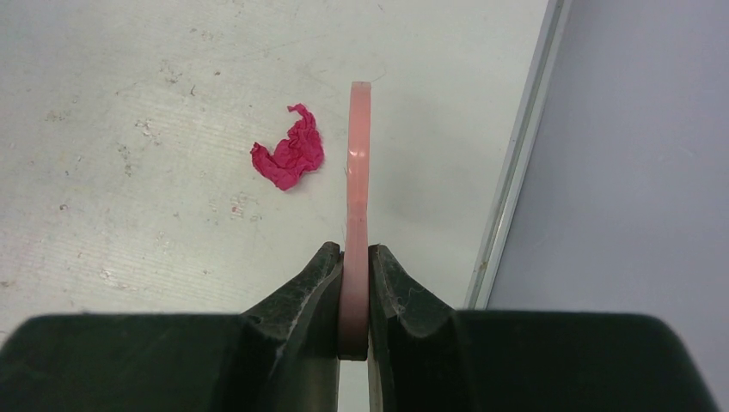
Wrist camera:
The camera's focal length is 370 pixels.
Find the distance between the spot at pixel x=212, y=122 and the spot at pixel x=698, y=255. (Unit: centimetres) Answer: Around 40.2cm.
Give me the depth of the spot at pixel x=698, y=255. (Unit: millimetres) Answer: Around 250mm.
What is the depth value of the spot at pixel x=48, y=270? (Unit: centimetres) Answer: Around 33.2cm.
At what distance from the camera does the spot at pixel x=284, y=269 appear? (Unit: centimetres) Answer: Around 36.9cm.
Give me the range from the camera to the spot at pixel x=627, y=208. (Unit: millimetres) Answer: Around 313mm.
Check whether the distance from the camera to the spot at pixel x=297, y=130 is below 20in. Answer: Yes.
